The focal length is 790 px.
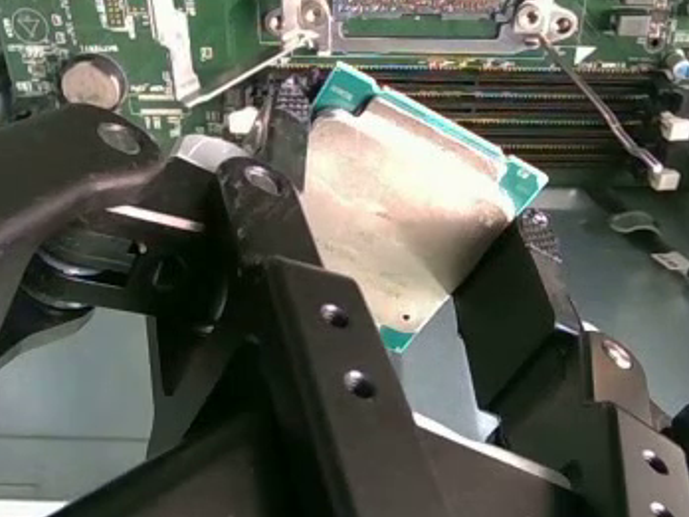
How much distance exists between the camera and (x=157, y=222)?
10.9 cm

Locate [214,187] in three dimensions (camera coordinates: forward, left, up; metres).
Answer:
(0.118, 0.019, 0.011)

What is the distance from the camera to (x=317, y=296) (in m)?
0.092

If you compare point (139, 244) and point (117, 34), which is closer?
point (139, 244)

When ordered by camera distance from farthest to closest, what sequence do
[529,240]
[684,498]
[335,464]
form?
[529,240]
[684,498]
[335,464]

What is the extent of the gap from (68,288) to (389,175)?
0.059 meters

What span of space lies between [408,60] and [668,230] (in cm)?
11.0

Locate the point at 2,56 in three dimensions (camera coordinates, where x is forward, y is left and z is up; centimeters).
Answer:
(28.2, 12.4, 7.4)

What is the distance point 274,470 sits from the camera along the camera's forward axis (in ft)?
0.249

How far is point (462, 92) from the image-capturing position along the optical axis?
27.1cm

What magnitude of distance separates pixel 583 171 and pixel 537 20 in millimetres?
64

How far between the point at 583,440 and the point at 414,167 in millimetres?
58

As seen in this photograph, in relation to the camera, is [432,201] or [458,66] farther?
[458,66]

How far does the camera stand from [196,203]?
11.7 centimetres

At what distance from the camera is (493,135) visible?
0.282 m

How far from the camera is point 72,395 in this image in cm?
21.2

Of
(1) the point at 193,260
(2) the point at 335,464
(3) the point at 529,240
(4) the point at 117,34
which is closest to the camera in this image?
(2) the point at 335,464

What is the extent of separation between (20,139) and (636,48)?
0.725 ft

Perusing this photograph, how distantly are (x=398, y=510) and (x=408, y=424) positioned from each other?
1.2 cm

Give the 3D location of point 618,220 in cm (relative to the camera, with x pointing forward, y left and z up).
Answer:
(28.1, -9.9, 1.4)

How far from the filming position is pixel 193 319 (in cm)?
11.5

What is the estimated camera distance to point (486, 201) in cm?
14.3

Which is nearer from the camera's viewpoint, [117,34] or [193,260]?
[193,260]
